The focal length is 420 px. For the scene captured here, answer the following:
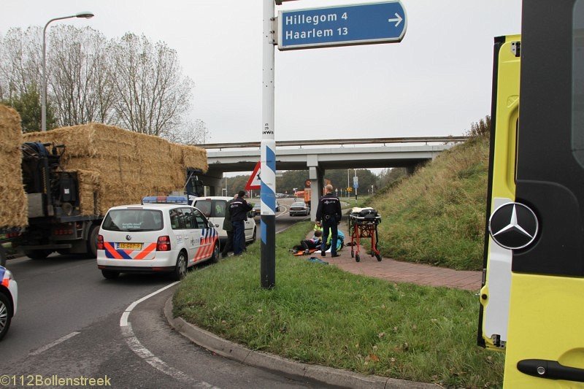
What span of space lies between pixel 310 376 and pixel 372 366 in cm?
62

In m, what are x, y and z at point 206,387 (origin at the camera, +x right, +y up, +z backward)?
(-0.81, -1.84, -4.03)

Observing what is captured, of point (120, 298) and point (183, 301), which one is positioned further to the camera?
point (120, 298)

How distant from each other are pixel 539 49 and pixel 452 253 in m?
8.29

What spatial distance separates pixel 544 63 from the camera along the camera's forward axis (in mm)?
1822

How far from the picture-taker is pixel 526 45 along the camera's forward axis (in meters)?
1.85

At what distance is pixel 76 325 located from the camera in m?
6.08

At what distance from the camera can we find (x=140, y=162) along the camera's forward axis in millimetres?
15836

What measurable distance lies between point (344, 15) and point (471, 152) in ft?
46.5

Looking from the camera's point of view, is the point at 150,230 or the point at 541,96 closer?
the point at 541,96

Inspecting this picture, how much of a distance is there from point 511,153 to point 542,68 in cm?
71

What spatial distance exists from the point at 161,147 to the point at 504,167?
53.8 ft

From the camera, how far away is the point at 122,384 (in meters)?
4.09

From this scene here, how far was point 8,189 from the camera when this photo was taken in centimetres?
955

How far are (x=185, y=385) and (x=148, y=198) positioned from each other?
33.1 feet

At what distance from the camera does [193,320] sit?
5762 millimetres

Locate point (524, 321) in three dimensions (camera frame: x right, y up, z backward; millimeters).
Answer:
(1000, -546, -1812)

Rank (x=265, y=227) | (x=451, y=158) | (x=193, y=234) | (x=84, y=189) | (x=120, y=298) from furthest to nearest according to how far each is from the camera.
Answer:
1. (x=451, y=158)
2. (x=84, y=189)
3. (x=193, y=234)
4. (x=120, y=298)
5. (x=265, y=227)

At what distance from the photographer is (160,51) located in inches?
1298

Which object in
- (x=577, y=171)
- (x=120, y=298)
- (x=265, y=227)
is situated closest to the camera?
(x=577, y=171)

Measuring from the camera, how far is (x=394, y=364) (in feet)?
13.3

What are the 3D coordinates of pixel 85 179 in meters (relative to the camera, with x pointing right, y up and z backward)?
(-6.25, 0.46, -12.76)
